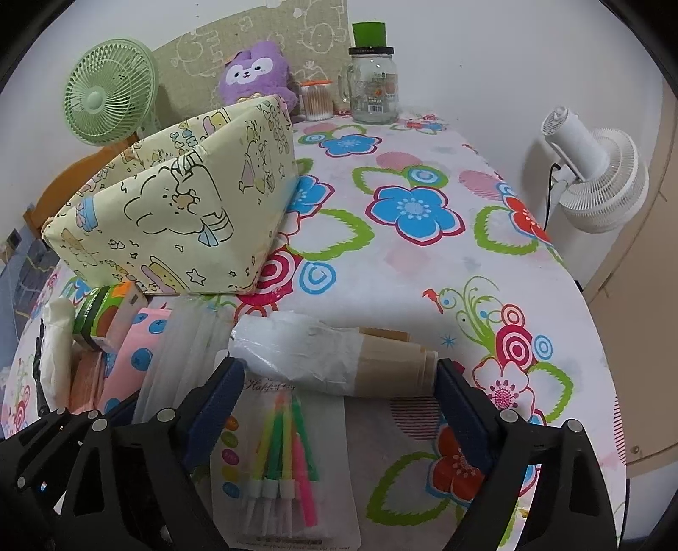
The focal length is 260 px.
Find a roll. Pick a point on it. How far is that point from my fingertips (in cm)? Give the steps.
Where the fingertips would meet: pixel (338, 362), depth ≈ 12.9 cm
Roll: pixel (334, 356), depth ≈ 11.3 cm
Forward = object depth - fingertip depth = 11.3 - 12.9 = -1.6 cm
Right of the fingertips ≈ -0.2 cm
Down from the fingertips ≈ -0.8 cm
Distance = sqrt(forward^2 + right^2 + down^2) = sqrt((-1.6)^2 + (-0.2)^2 + (-0.8)^2) = 1.8 cm
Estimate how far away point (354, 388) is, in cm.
10.9
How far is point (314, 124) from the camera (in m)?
0.391
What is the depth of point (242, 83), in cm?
32.1
